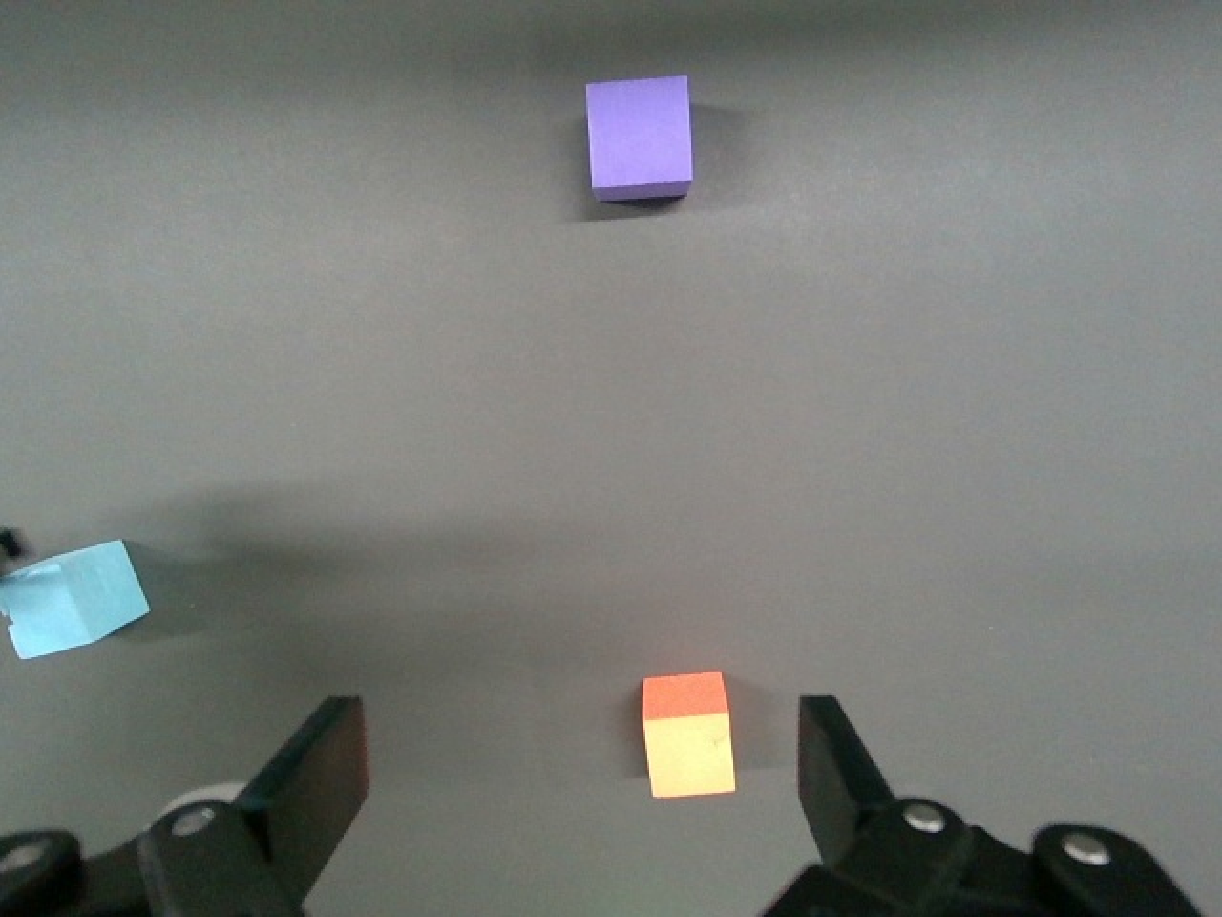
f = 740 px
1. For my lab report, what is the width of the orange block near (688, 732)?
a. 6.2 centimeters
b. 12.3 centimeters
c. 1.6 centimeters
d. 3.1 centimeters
a
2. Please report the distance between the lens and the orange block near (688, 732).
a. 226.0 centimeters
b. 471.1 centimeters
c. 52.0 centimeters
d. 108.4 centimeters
c
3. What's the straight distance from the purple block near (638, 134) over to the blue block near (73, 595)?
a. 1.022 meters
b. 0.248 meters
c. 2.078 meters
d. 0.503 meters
d
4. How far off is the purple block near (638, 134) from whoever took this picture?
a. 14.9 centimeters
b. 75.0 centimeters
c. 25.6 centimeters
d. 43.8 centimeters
d
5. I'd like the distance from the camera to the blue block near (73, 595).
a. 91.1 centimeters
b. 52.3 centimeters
b
